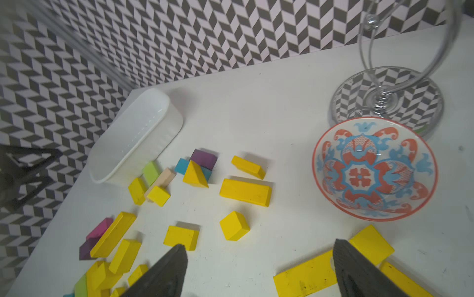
- Work out how much the end effector should move sideways and vertically to point at the long yellow bar.
A: 68 mm right, 130 mm up B: 68 mm left, 130 mm up C: 68 mm left, 130 mm down D: 68 mm right, 130 mm down
- D
- Find the left/right offset of the yellow cube relative to the tips of the gripper.
A: 24 mm left B: 24 mm right
- A
- Determine the left-right offset of the patterned bowl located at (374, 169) from the fingertips.
A: 170 mm right B: 170 mm left
- A
- how far forward must the claw go to be level with the yellow cube
A: 180 mm B: 117 mm C: 426 mm D: 277 mm
- B
- Question for the scene: gripper goes 90 mm ahead in its facing direction — is the patterned bowl still beyond it?
A: No B: Yes
- B
- Along the gripper's pointing direction, would the long yellow bar lie beyond a 100 mm advance?
A: No B: Yes
- A
